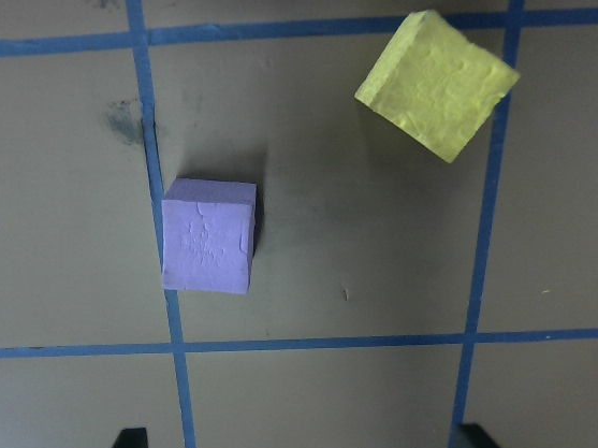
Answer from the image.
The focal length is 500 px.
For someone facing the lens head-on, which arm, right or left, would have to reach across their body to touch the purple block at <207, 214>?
Left
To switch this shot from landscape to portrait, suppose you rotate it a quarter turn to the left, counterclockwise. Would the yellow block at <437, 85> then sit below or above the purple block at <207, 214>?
Above
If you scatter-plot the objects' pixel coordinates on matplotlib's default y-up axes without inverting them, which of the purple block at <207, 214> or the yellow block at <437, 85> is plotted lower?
The yellow block
